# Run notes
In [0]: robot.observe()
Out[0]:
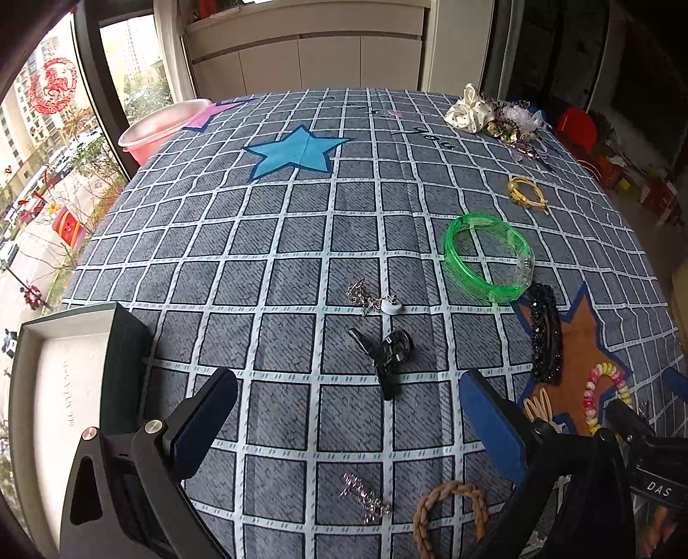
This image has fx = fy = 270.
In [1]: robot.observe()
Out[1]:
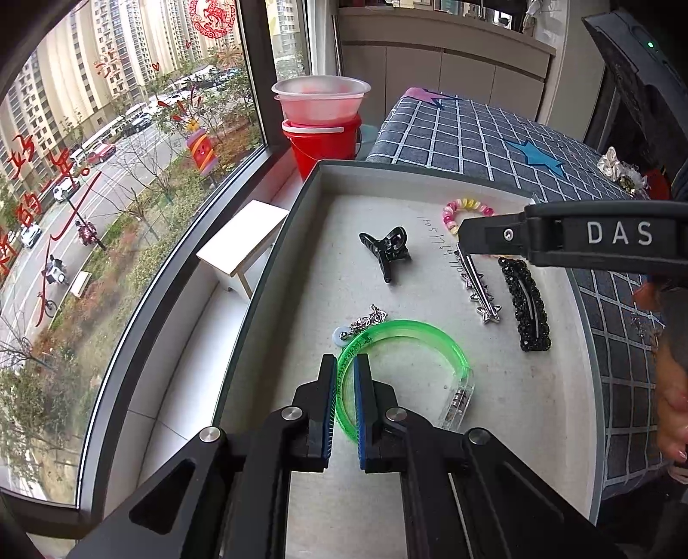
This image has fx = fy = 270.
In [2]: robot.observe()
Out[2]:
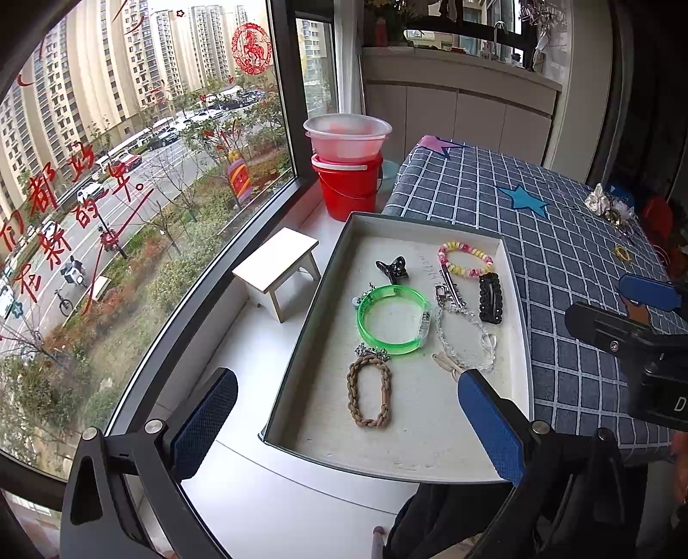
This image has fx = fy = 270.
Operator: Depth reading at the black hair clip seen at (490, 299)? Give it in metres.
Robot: About 0.269 metres
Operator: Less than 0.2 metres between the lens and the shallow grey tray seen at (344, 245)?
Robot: No
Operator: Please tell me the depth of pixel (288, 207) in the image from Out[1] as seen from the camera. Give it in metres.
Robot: About 1.110 metres
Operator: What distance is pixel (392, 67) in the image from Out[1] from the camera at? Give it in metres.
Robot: About 1.009 metres
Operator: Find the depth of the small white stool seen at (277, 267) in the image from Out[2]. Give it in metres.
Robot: About 0.870 metres
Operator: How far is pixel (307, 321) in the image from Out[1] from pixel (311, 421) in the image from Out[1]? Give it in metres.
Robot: About 0.092 metres
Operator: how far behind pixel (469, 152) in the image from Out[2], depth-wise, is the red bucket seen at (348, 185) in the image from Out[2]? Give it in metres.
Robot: About 0.530 metres
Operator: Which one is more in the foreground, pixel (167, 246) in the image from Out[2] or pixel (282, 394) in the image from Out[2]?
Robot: Pixel (282, 394) in the image from Out[2]
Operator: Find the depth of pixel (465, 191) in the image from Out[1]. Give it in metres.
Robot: About 0.212 metres
